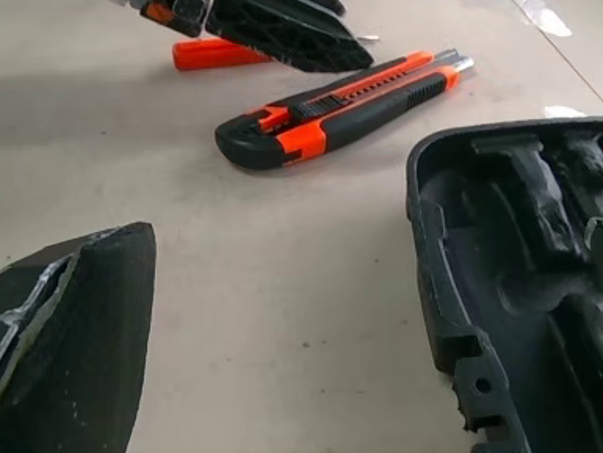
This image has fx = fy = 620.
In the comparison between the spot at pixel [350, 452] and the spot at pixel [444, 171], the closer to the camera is the spot at pixel [350, 452].
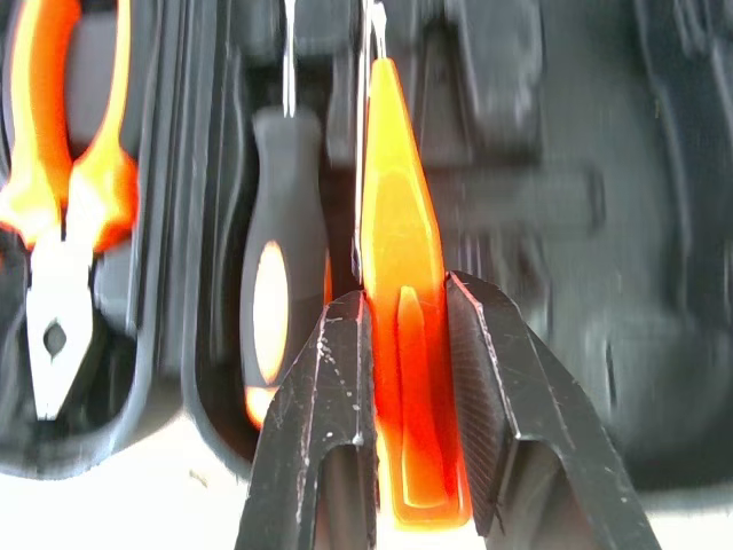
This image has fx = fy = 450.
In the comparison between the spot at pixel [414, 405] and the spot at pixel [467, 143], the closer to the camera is the spot at pixel [414, 405].
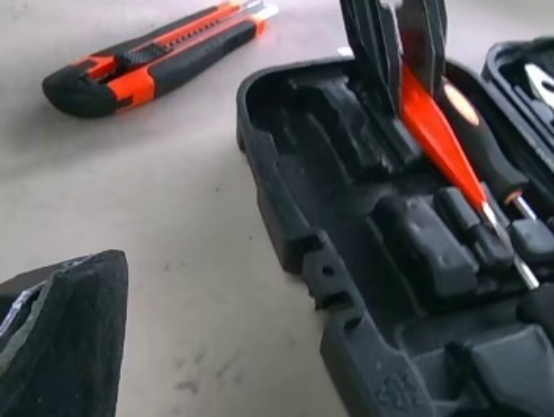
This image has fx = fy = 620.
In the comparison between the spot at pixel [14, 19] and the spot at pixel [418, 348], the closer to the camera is the spot at pixel [418, 348].
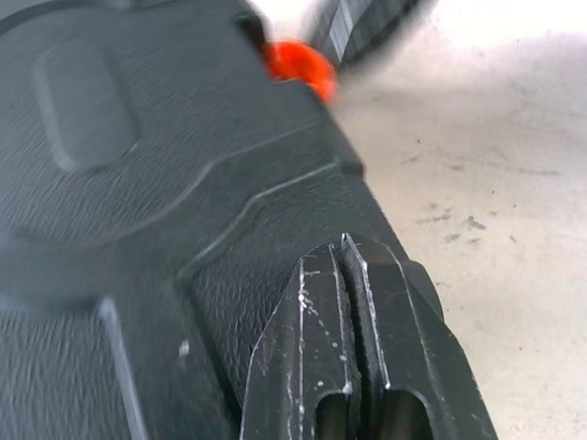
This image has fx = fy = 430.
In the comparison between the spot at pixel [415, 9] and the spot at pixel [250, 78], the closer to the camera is the spot at pixel [250, 78].
